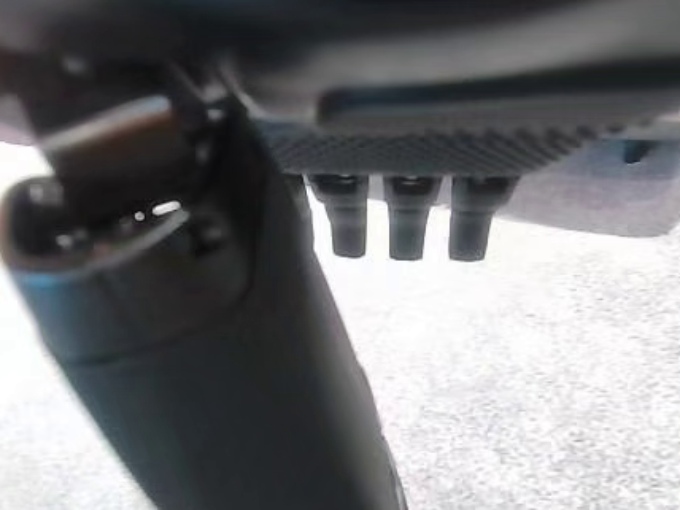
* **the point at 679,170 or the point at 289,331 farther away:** the point at 679,170
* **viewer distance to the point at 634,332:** 18.3 inches
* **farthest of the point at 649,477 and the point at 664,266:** the point at 664,266
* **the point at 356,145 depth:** 3.1 inches
